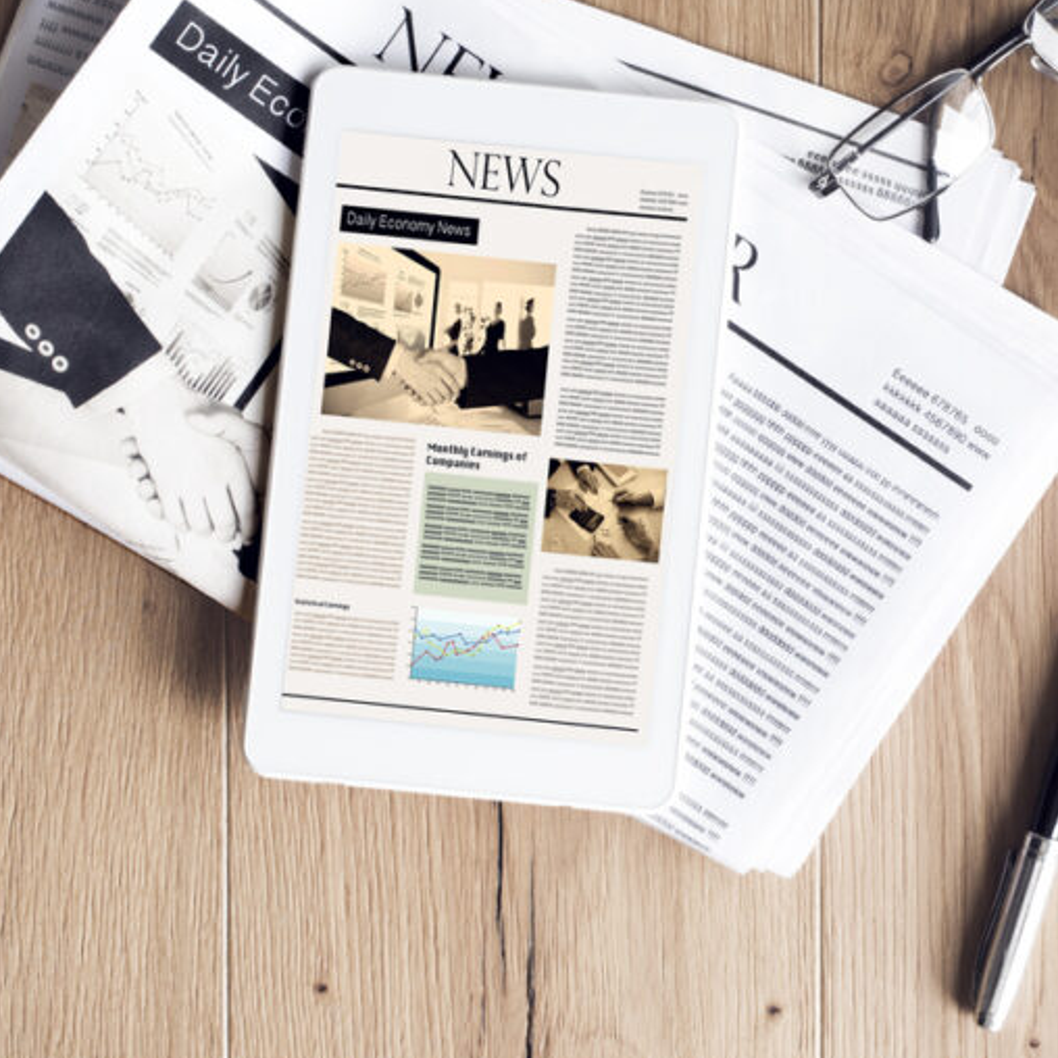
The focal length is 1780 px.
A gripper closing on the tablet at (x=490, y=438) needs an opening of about 12 centimetres.
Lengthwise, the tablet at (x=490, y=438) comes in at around 20 centimetres.
